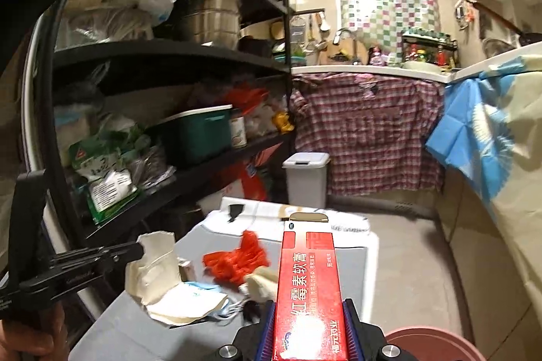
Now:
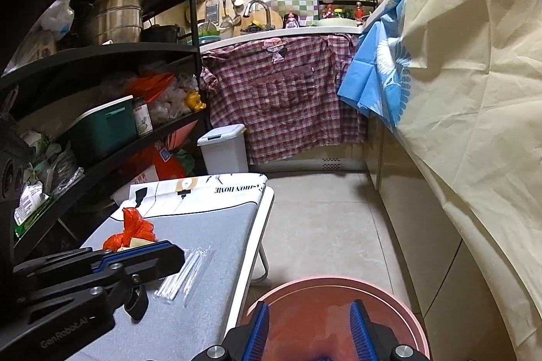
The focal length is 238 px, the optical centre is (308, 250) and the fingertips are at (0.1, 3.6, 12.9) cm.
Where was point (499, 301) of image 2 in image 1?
out of view
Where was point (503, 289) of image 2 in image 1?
out of view
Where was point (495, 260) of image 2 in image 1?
out of view
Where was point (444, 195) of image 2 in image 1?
[528, 275]
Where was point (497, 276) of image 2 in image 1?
out of view
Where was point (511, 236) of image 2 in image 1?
out of view
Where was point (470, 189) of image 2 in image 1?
out of view
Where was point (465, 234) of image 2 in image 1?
[540, 309]
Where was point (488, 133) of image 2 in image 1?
out of view
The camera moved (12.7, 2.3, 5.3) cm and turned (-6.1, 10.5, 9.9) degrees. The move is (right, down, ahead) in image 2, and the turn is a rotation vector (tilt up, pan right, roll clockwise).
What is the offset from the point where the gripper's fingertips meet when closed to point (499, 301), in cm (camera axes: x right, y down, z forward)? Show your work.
Same point in image 1: out of view, so can't triangulate
Depth by eye: about 15.0 cm
Right of the camera: about 16.2 cm
Down from the camera: about 4.4 cm
Offset = (right, down, depth) - fingertips = (16.2, 4.4, 15.0) - (0.1, 3.6, 12.9) = (16.1, 0.8, 2.1) cm
If I closed now, would that point be between the fingertips? no
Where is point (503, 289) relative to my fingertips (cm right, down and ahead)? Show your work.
Same point in image 1: out of view, so can't triangulate
Depth by eye: about 14.4 cm
Right of the camera: about 15.9 cm
Down from the camera: about 3.2 cm
Offset = (right, down, depth) - fingertips = (15.9, 3.2, 14.4) - (0.1, 3.6, 12.9) = (15.8, -0.4, 1.5) cm
If I closed now, would that point be between the fingertips? no
